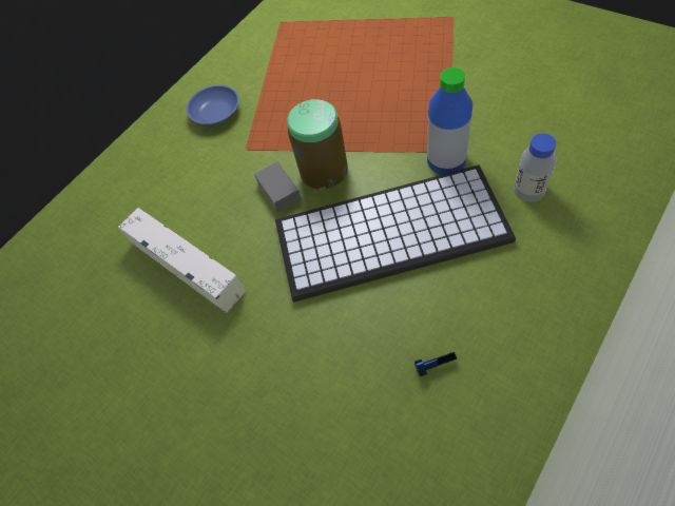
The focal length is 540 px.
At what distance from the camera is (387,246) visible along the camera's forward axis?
0.708 m

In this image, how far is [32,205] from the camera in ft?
6.268

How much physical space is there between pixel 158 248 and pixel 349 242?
255 mm

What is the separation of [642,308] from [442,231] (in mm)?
283

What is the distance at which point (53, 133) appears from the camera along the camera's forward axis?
2088 millimetres

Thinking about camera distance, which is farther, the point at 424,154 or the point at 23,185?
the point at 23,185

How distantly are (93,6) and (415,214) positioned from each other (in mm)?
2422

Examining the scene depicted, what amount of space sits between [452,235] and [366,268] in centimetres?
12.3

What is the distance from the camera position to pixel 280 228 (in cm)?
74.8

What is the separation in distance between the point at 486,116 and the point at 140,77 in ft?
5.874

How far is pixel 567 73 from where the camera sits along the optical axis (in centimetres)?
84.8

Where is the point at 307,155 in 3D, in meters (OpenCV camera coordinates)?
(-0.041, -0.132, 0.723)

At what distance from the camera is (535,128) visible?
800 millimetres

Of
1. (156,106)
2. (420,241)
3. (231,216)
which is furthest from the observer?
(156,106)

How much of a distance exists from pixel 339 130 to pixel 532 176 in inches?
10.17

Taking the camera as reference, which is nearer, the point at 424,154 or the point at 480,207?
the point at 480,207

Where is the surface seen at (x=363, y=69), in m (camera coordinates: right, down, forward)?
(0.044, -0.312, 0.910)

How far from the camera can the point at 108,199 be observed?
0.834 meters

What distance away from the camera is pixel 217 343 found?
0.686 metres

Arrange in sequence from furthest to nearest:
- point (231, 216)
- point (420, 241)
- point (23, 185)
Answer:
point (23, 185)
point (231, 216)
point (420, 241)

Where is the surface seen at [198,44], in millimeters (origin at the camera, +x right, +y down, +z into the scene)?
(-583, -876, 2255)

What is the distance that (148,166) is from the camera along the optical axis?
2.820 feet
